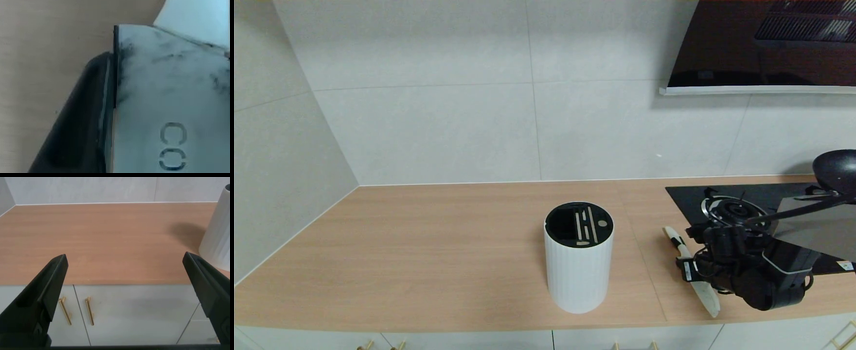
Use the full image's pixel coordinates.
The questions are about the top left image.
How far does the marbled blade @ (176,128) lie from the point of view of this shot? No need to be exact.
5 inches
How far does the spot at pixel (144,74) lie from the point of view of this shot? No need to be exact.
5 inches
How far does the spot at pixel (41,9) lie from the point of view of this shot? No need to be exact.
6 inches
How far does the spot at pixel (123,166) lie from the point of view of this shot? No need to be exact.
5 inches
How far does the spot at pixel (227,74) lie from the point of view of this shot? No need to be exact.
5 inches
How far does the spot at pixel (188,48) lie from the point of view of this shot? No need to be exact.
5 inches
